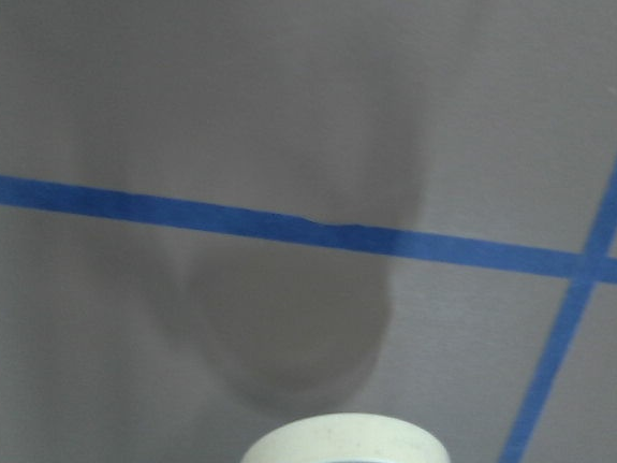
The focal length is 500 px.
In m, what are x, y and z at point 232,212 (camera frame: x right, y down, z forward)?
(-0.025, -0.006, 0.162)

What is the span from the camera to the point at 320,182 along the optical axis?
0.158m

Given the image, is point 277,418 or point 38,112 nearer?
point 38,112

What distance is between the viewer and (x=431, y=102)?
14.9 cm

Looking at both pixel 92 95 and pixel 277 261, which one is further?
pixel 277 261

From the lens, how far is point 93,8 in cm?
13.8

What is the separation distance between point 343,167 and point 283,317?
2.30 inches

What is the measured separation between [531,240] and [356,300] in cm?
6.3

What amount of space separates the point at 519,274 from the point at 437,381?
51mm

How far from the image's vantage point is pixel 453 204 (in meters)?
0.162

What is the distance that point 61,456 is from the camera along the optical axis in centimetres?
20.0

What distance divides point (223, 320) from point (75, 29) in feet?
0.337

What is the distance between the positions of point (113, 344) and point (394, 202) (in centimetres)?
11.2

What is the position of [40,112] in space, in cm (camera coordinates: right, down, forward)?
(-8.0, -3.6, 14.9)

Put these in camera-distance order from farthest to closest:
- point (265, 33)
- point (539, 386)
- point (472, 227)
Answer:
point (539, 386) → point (472, 227) → point (265, 33)

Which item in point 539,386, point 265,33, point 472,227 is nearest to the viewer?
point 265,33

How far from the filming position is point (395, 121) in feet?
0.496

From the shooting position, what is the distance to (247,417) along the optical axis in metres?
0.194

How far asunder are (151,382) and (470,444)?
0.128 metres

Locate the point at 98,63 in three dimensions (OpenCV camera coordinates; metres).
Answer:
(-0.061, -0.048, 0.144)

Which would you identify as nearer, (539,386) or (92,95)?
(92,95)

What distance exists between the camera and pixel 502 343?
18.4 cm

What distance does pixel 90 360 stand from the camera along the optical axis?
18.3 centimetres
